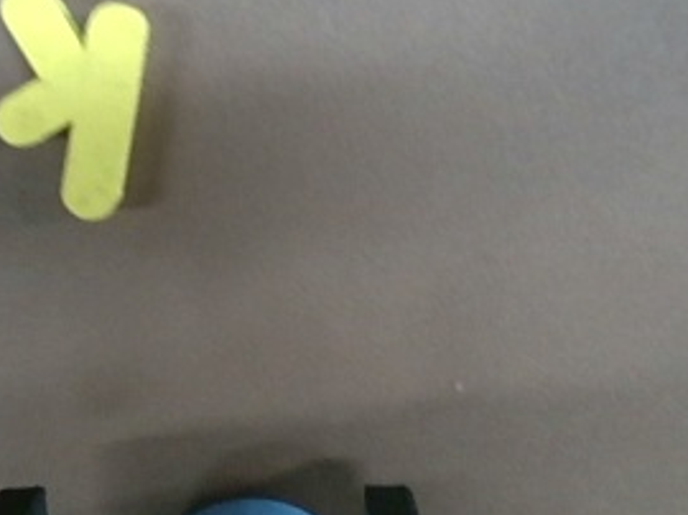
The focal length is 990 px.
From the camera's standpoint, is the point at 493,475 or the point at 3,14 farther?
the point at 493,475

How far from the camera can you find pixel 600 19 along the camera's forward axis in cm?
15.7

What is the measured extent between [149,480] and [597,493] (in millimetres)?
78

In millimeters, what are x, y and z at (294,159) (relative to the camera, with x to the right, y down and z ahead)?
(-8, -16, 159)

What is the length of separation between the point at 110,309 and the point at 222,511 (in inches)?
1.54

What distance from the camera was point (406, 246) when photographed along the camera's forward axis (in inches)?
6.46

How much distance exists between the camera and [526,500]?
17.7cm

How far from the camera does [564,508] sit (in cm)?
17.8

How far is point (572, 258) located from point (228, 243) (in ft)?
0.19

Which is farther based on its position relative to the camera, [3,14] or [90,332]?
[90,332]

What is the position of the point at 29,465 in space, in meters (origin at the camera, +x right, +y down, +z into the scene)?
(-0.054, 0.036, 0.170)

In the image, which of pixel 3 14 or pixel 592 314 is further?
pixel 592 314

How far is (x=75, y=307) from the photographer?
163mm

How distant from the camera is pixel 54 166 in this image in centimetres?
15.7

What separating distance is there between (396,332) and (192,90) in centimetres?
5.3

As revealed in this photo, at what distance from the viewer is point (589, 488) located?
0.18 meters

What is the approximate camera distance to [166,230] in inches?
6.32

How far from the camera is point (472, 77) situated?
158 millimetres

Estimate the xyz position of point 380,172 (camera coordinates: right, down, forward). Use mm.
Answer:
(6, -14, 161)

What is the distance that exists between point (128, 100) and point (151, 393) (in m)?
0.05
